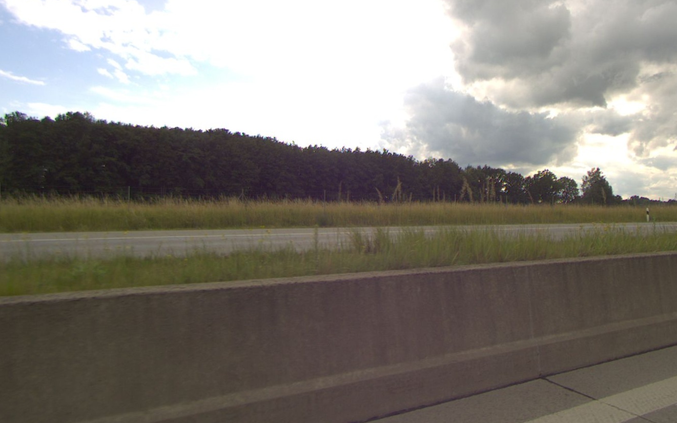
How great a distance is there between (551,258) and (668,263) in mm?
1942

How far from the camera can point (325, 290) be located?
3361 millimetres

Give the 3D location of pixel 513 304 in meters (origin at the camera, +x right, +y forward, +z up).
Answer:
(1.48, 4.23, -0.75)

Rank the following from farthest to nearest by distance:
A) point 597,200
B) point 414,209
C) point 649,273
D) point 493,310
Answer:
point 597,200, point 414,209, point 649,273, point 493,310

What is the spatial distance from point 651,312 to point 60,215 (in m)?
22.7

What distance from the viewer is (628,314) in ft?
16.3

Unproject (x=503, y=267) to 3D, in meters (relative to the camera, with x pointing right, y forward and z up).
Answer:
(1.39, 4.20, -0.45)

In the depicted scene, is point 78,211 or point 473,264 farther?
point 78,211

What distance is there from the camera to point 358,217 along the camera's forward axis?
29.1 metres

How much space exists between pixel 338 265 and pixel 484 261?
1.30m

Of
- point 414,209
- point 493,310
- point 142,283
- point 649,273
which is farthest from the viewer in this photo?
point 414,209

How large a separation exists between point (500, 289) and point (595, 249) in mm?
1676

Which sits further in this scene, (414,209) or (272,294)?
(414,209)

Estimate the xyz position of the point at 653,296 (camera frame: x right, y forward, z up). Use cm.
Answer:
(333, 521, -87)

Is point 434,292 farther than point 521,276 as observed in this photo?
No

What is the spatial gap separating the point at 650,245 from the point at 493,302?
9.52 feet

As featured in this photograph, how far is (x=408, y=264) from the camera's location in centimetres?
402

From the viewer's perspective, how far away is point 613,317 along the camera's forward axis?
477cm

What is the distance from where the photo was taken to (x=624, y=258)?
5.03 meters

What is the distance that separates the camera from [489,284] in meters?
4.07

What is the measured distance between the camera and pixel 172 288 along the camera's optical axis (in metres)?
2.93

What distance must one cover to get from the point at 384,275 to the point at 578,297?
216 cm

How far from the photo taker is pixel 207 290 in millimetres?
2995
